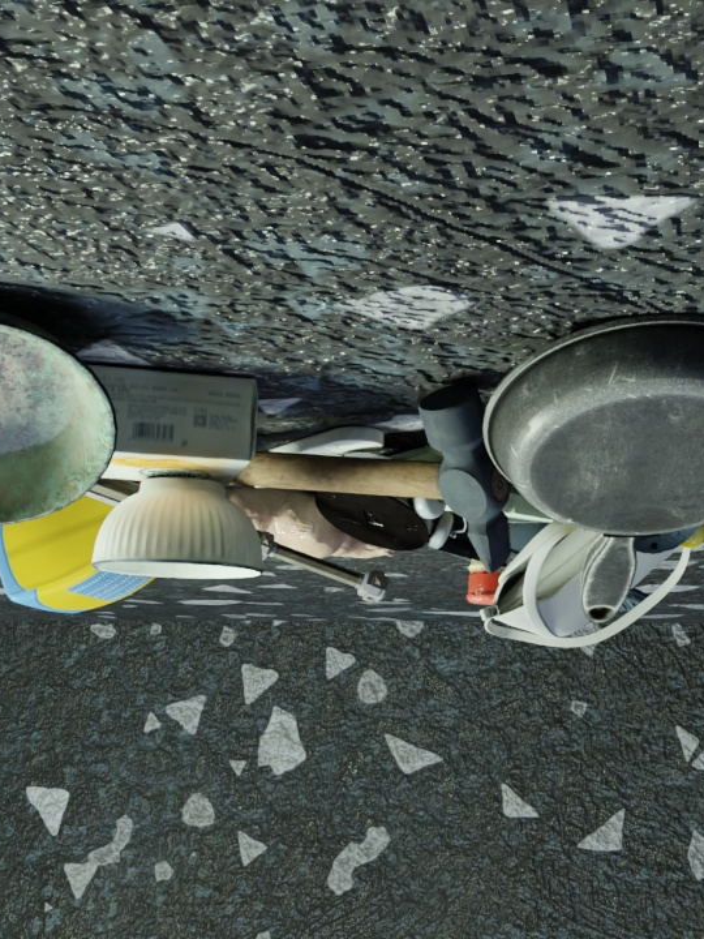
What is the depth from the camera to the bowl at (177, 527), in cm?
83.2
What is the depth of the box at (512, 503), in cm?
104.2
